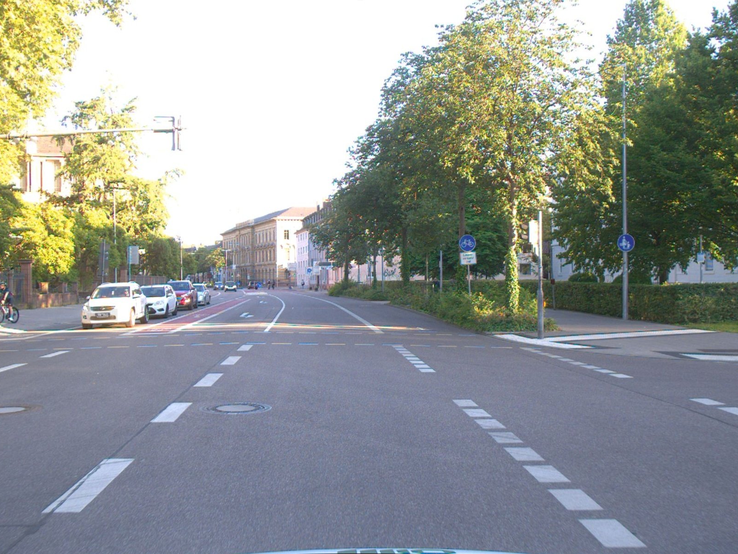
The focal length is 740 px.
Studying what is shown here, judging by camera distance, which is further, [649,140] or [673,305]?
[649,140]

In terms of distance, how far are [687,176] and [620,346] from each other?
434 inches

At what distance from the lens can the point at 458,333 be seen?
22745mm

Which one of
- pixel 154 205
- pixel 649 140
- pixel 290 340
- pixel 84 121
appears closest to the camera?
pixel 290 340

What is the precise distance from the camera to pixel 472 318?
985 inches

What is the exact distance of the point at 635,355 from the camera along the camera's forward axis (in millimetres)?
16435

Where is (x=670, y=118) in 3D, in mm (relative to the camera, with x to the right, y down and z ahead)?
(10940, -5475, 27183)

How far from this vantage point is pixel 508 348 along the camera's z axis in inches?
691

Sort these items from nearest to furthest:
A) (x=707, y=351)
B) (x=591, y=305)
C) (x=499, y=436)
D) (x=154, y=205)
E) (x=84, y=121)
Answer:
(x=499, y=436) < (x=707, y=351) < (x=591, y=305) < (x=154, y=205) < (x=84, y=121)

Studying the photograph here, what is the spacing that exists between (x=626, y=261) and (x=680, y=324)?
9.95 meters

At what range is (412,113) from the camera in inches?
857

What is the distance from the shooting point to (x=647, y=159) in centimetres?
2753

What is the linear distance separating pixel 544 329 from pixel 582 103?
6.15 m

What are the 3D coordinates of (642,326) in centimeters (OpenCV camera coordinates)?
(844, 145, 2312)

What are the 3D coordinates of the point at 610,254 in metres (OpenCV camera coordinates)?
(10.67, -0.95, 33.03)

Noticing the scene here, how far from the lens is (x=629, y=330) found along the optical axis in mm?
21618

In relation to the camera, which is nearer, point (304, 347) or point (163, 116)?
point (304, 347)

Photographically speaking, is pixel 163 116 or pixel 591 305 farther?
pixel 591 305

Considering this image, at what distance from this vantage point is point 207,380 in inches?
448

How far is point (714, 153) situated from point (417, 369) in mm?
19433

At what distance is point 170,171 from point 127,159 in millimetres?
5314

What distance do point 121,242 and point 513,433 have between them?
60.4m

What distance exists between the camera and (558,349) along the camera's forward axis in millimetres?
17654
